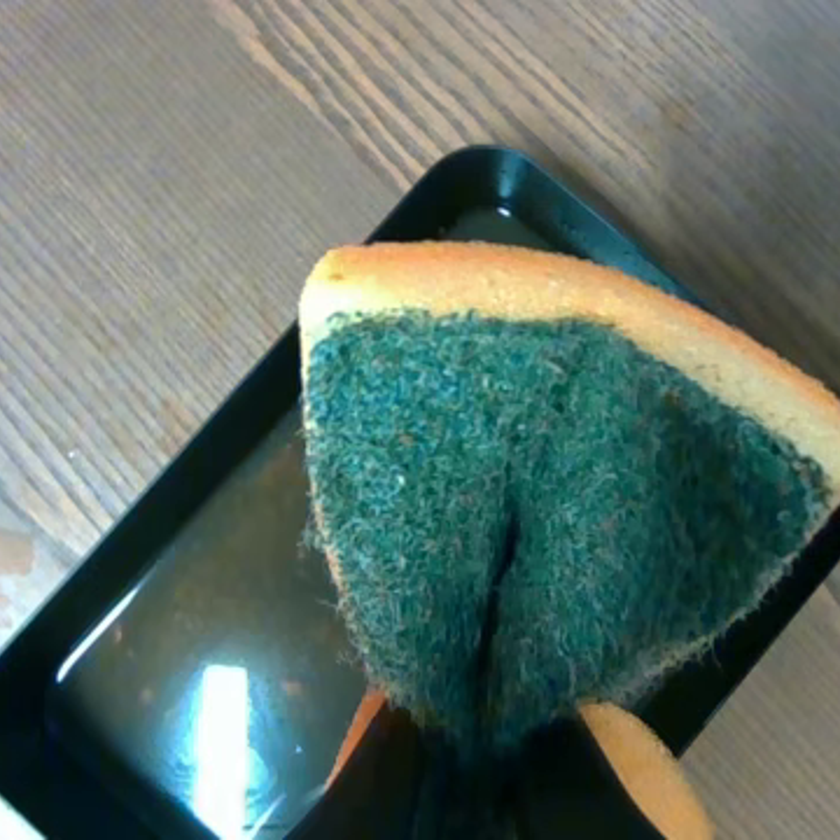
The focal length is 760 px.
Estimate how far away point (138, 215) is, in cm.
30.5
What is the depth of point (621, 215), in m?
0.30
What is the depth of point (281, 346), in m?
0.26
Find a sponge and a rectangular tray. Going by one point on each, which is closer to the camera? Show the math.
Sponge: at (584, 465), depth ≈ 7.3 cm
Rectangular tray: at (159, 708), depth ≈ 28.1 cm
Comparison: 7.3 < 28.1
Answer: sponge
